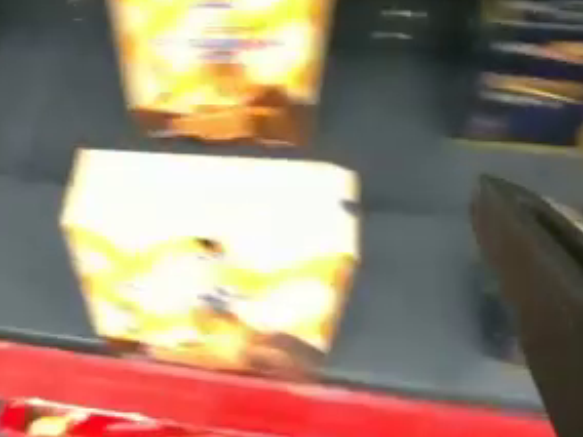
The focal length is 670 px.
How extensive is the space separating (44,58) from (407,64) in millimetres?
288

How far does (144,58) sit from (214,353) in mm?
188

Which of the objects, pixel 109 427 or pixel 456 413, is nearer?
pixel 456 413

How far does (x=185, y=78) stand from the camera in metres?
0.423

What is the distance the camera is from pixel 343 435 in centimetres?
40.1

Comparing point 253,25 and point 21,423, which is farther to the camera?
point 21,423

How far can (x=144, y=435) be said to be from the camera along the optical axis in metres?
0.649

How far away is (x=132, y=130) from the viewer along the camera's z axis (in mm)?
485

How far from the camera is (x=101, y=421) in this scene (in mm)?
653

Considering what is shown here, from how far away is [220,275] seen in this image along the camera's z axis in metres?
0.290

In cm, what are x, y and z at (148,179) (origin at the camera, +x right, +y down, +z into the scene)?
(-6.2, -1.7, 28.3)

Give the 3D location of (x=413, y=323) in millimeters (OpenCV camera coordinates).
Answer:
(69, 61, 415)

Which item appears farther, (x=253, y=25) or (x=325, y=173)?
(x=253, y=25)

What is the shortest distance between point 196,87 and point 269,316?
0.583 ft

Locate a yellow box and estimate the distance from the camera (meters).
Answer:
[214,263], 0.283 meters

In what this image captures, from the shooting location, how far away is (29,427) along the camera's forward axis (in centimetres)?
65.1

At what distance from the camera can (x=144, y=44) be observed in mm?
402

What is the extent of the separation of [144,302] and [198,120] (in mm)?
176
